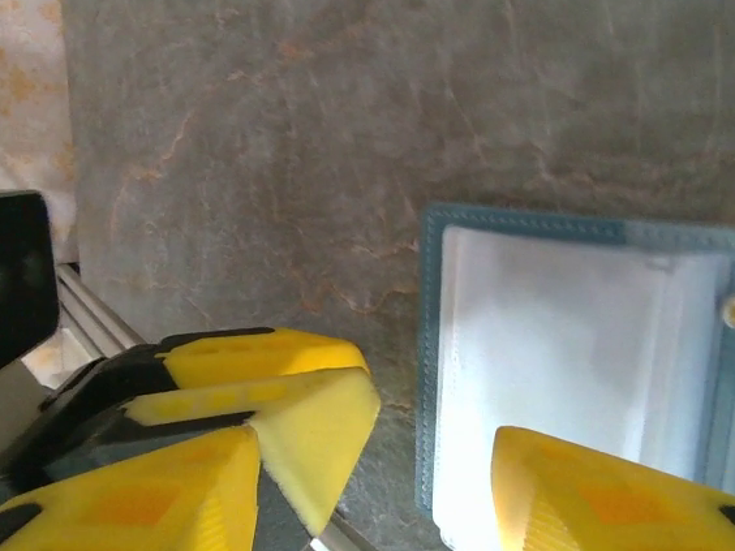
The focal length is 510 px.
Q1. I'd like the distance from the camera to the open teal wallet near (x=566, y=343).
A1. Close to 0.116 m.

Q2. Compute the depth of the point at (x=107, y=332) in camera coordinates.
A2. 0.442 m, roughly.

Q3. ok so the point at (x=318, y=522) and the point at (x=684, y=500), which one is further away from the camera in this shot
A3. Looks like the point at (x=318, y=522).

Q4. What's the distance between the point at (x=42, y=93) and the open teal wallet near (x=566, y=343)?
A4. approx 0.557 m

